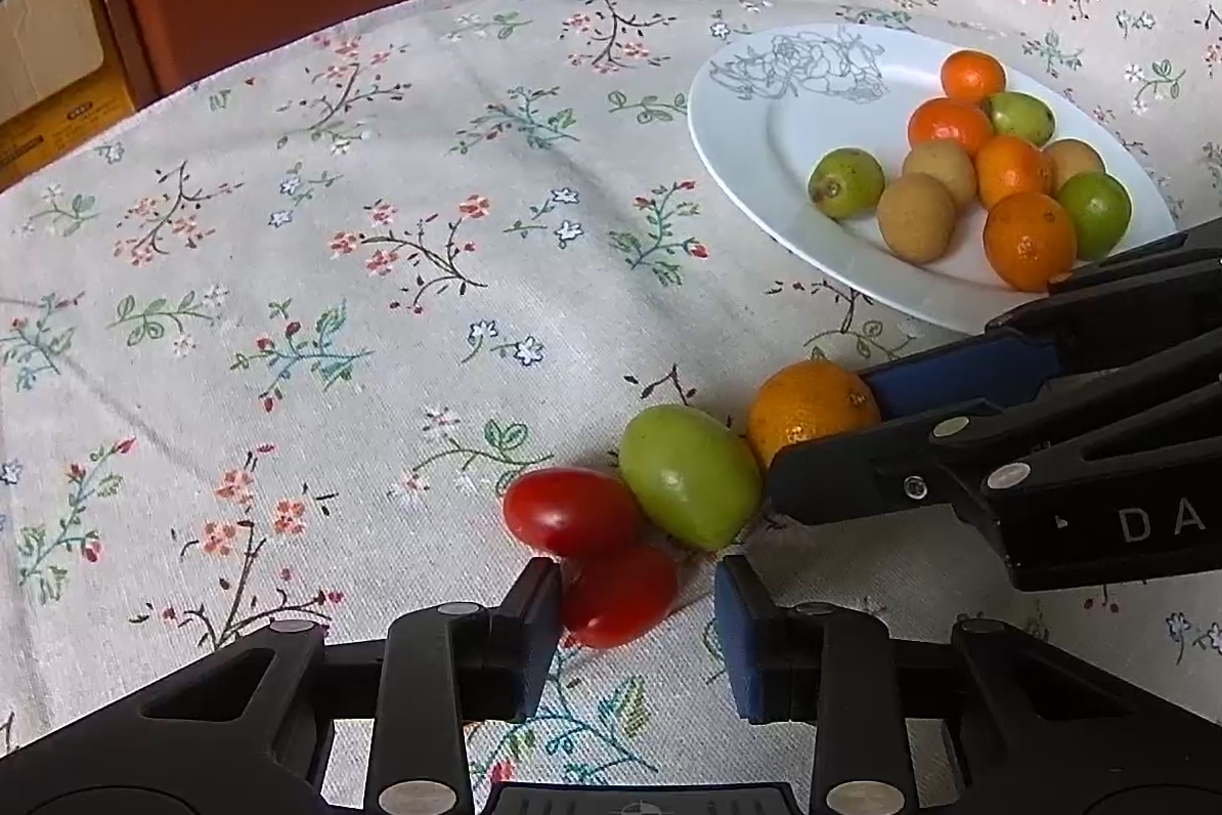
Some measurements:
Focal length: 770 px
Input: Starting at the middle of the photo, does the path to the floral cloth at column 246, row 367 head towards or away from the left border?
Output: Towards.
Input: Suppose you stand behind the camera facing the same way. Which shoulder, right or left, is the floral cloth at column 246, row 367 farther from?
Output: Right.
